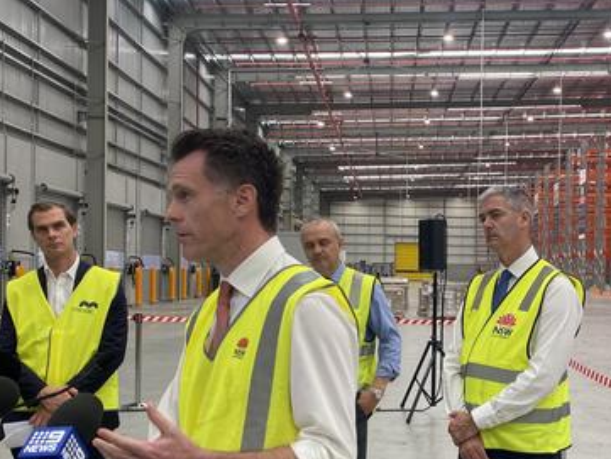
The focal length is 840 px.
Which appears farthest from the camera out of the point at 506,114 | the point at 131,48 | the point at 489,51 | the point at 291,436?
the point at 506,114

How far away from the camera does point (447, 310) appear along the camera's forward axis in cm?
2681

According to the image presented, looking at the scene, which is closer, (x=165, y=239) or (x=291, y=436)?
(x=291, y=436)

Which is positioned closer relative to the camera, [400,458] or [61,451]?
[61,451]

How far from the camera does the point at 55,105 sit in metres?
20.7

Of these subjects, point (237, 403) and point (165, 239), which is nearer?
point (237, 403)

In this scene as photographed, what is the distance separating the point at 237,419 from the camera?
5.46 ft

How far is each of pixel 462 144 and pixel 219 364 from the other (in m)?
46.0

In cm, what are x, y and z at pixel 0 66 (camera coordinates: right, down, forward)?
(-606, -322, 1771)

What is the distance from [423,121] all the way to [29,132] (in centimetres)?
2470

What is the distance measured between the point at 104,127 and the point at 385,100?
17348 mm

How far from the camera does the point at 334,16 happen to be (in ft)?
82.2

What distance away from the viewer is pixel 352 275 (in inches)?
168

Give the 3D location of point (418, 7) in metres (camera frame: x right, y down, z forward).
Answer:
(3.45, -6.68, 25.63)

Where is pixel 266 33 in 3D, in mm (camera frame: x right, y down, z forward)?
(-1252, -6518, 28758)

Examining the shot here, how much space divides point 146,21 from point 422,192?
128 ft

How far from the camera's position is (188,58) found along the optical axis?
30703mm

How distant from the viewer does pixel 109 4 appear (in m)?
22.1

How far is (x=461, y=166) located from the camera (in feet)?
176

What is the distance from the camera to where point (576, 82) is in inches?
1325

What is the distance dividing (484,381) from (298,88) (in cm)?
3447

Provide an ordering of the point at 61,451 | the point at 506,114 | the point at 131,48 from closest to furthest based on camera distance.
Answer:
the point at 61,451 → the point at 131,48 → the point at 506,114

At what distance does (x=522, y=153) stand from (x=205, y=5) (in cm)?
2760
